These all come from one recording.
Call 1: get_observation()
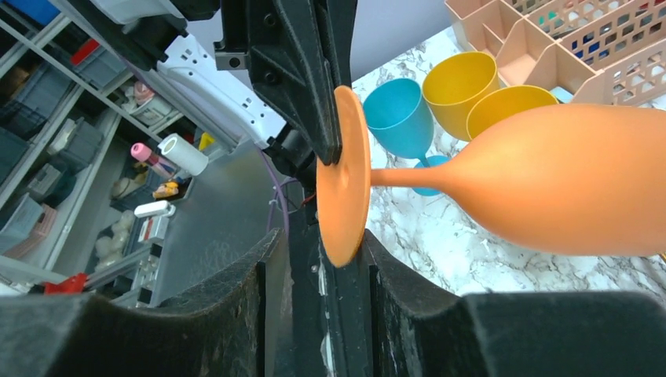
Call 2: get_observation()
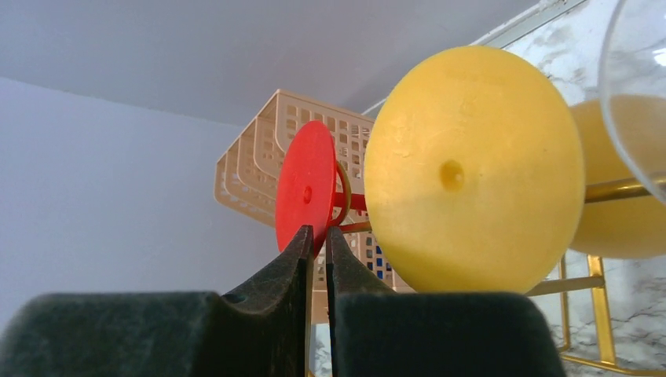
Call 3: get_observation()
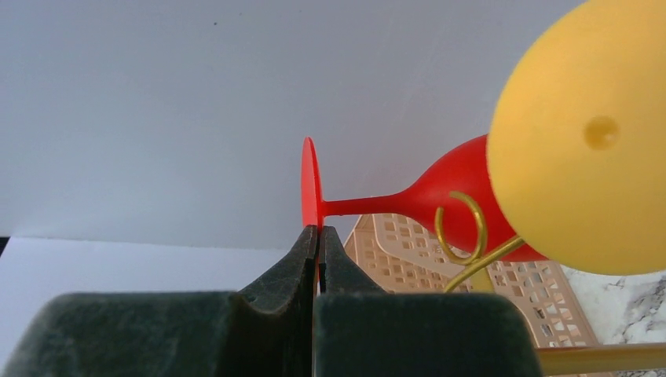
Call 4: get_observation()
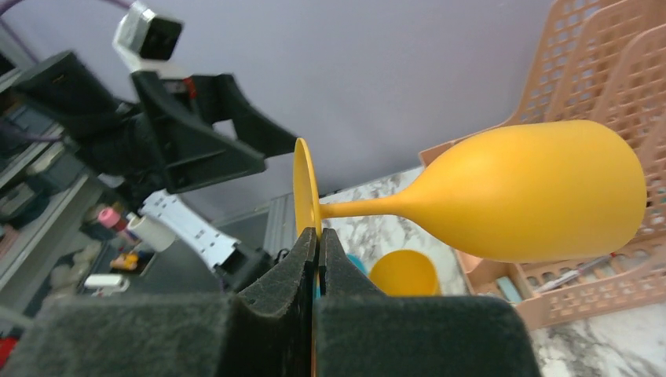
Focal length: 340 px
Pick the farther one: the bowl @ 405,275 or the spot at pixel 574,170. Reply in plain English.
The bowl @ 405,275 is further away.
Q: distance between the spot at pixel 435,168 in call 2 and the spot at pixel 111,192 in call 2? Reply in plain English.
They're about 75.0 centimeters apart.
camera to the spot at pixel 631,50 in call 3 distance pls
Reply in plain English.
8.6 centimeters or so.
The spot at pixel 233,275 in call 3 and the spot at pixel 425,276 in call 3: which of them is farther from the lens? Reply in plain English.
It's the spot at pixel 233,275 in call 3.
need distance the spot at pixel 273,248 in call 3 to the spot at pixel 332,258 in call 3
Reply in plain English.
Looks like 76.1 centimeters.
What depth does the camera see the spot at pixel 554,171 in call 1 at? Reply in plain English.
It's 13.4 centimeters away.
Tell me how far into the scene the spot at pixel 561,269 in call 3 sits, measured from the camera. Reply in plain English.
Estimated at 47.6 centimeters.
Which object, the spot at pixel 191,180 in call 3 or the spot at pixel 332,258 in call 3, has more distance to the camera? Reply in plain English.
The spot at pixel 191,180 in call 3 is further away.
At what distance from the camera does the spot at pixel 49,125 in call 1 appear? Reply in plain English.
197.0 centimeters from the camera.
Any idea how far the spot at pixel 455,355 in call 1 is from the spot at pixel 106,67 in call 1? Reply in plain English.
It comes to 253.5 centimeters.
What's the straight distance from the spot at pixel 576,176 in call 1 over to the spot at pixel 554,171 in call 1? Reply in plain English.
Somewhere around 0.8 centimeters.
